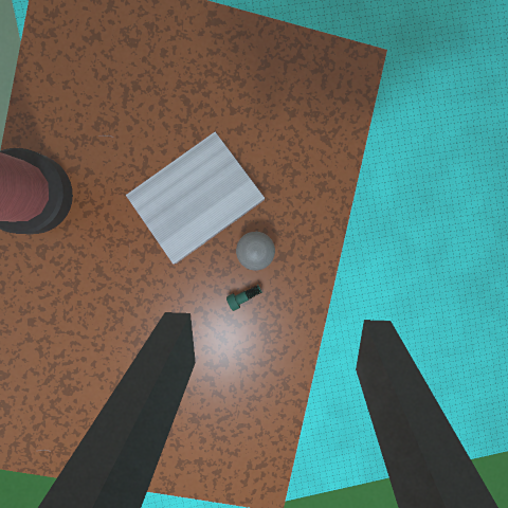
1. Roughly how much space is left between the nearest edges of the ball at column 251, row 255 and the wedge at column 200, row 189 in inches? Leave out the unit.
0.8
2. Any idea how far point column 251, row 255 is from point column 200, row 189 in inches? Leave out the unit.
3.9
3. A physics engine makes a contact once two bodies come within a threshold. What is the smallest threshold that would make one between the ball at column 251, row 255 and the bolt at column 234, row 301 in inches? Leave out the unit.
0.8
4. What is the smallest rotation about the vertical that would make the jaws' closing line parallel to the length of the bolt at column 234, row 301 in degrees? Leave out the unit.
28
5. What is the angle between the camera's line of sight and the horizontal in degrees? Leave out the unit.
87
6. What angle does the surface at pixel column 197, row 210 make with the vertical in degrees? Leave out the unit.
80
